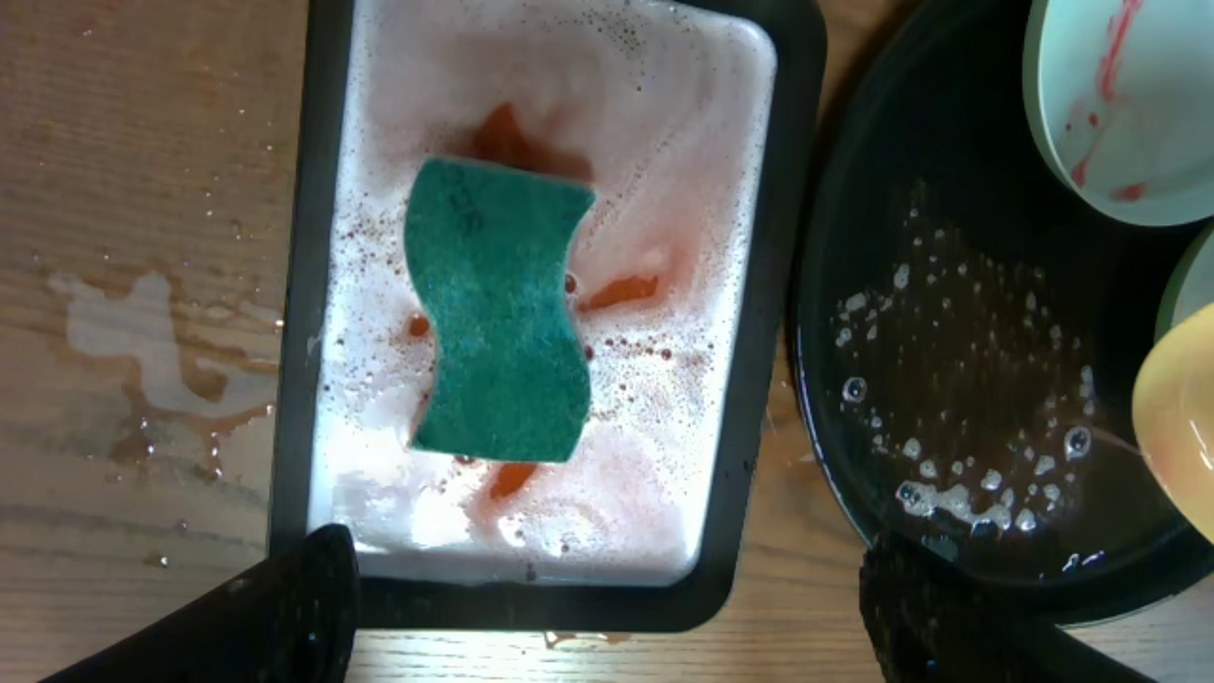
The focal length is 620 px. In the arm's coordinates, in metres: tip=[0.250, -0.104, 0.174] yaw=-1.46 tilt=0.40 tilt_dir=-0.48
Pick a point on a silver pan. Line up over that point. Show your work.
Silver pan: at (797, 190)
Where the gripper would land: (521, 375)
Offset right in the image ≈ 0.125 m
Offset up in the image ≈ 0.078 m
Image right, in the arm's axes = (cos(yaw), sin(yaw)) = (cos(-1.46), sin(-1.46)) = (0.111, -0.994)
Image up, in the arm's axes = (-sin(yaw), cos(yaw)) = (0.994, 0.111)
Move = offset right · image right + offset up · image up = 0.125 · (0.111, -0.994) + 0.078 · (0.994, 0.111) = (0.091, -0.116) m
New position = tip + move = (0.250, -0.104) + (0.091, -0.116) = (0.341, -0.220) m
Distance to move = √(0.091² + (-0.116)²) = 0.147 m
Lined up before the move (within 0.02 m)? 0.147 ≥ 0.02, so no
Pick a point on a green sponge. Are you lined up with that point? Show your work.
Green sponge: at (497, 313)
Where the gripper would land: (521, 375)
Offset right in the image ≈ -0.008 m
Offset up in the image ≈ 0.025 m
Image right, in the arm's axes = (cos(yaw), sin(yaw)) = (cos(-1.46), sin(-1.46)) = (0.111, -0.994)
Image up, in the arm's axes = (-sin(yaw), cos(yaw)) = (0.994, 0.111)
Move = offset right · image right + offset up · image up = -0.008 · (0.111, -0.994) + 0.025 · (0.994, 0.111) = (0.024, 0.011) m
New position = tip + move = (0.250, -0.104) + (0.024, 0.011) = (0.274, -0.093) m
Distance to move = √(0.024² + 0.011²) = 0.026 m
Lined up (within 0.02 m)? 0.026 ≥ 0.02, so no
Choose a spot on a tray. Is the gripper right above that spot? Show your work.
Tray: at (723, 456)
Where the gripper would land: (521, 375)
Offset right in the image ≈ 0.094 m
Offset up in the image ≈ -0.044 m
Image right, in the arm's axes = (cos(yaw), sin(yaw)) = (cos(-1.46), sin(-1.46)) = (0.111, -0.994)
Image up, in the arm's axes = (-sin(yaw), cos(yaw)) = (0.994, 0.111)
Move = offset right · image right + offset up · image up = 0.094 · (0.111, -0.994) + (-0.044) · (0.994, 0.111) = (-0.033, -0.098) m
New position = tip + move = (0.250, -0.104) + (-0.033, -0.098) = (0.217, -0.202) m
Distance to move = √((-0.033)² + (-0.098)²) = 0.103 m
Lined up (within 0.02 m)? 0.103 ≥ 0.02, so no
